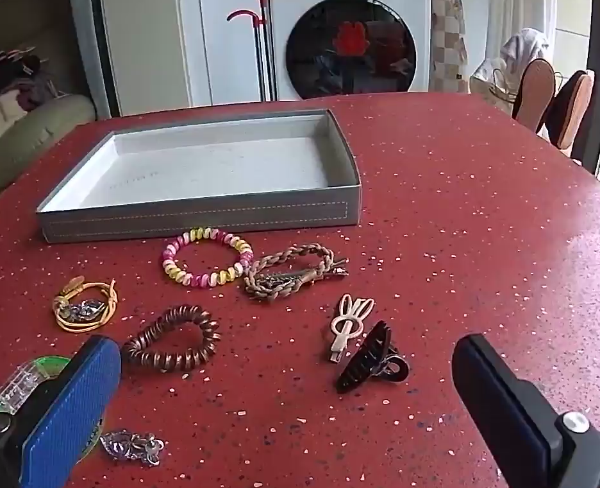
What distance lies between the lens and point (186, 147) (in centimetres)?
48.2

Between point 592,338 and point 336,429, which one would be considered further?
point 592,338

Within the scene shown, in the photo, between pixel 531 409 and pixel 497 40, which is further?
pixel 497 40

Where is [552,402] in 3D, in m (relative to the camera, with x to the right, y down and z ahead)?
(0.141, 0.090, 0.175)

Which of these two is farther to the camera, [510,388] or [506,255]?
[506,255]

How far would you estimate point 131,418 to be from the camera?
0.184 metres

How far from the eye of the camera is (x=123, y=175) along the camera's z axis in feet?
1.388

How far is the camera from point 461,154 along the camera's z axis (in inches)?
17.25

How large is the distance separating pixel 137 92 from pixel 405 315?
121.9 centimetres

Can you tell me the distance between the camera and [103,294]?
0.266 m

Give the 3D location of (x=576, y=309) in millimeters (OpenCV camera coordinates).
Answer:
(196, 48, 227)

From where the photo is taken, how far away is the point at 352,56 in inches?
52.73

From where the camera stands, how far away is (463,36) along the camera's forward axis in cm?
133.5

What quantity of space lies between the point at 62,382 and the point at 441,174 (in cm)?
39.4

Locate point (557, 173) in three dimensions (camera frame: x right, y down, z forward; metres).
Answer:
(0.308, -0.080, 0.392)

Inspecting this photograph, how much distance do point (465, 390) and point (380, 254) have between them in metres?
0.200

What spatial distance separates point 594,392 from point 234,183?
0.355m

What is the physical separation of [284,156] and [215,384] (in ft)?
0.964

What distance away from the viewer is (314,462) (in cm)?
16.6

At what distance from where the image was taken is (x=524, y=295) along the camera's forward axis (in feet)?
0.807

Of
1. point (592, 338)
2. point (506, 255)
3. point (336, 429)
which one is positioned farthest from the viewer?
point (506, 255)

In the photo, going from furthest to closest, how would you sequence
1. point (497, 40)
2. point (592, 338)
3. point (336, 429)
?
point (497, 40) > point (592, 338) > point (336, 429)

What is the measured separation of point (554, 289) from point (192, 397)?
254mm
